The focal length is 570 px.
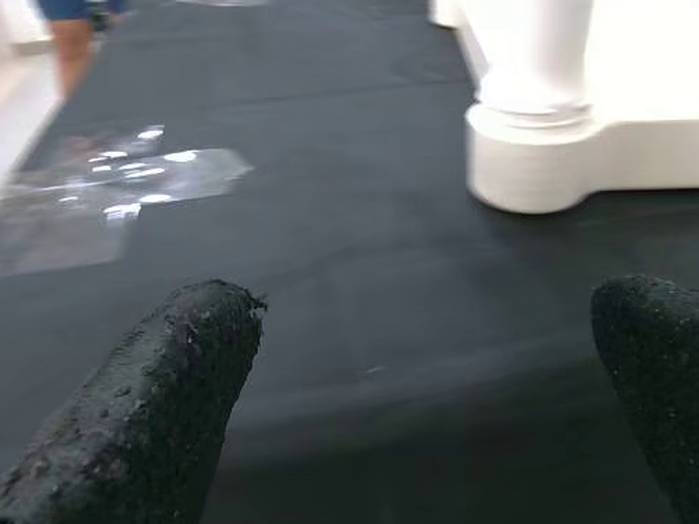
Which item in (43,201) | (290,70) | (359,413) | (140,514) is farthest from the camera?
(290,70)

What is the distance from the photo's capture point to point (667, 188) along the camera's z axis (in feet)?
0.802

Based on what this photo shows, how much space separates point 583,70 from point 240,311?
169 millimetres

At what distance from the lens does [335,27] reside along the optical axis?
1.730 feet

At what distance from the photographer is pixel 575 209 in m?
0.239

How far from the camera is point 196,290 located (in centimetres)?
8.7

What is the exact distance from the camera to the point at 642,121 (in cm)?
21.6

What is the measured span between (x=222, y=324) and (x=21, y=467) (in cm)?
3.3

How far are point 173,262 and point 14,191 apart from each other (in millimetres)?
119

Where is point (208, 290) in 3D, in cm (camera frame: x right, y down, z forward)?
(-2.1, 0.4, 8.8)

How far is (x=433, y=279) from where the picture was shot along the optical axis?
21.2cm

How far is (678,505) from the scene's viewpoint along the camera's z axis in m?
0.074

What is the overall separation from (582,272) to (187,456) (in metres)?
0.173

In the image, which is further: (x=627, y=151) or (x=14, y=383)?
(x=627, y=151)

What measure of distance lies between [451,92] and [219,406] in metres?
0.327

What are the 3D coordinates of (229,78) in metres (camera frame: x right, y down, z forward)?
(-0.089, -0.136, 0.423)

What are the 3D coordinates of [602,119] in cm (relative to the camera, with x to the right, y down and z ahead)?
(10.0, -5.7, 21.7)

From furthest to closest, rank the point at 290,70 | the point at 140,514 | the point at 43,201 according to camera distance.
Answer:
the point at 290,70
the point at 43,201
the point at 140,514

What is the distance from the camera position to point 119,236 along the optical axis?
0.254 metres

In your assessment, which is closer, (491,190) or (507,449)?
(507,449)

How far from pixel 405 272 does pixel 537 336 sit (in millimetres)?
57

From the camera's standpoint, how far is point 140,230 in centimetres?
25.6
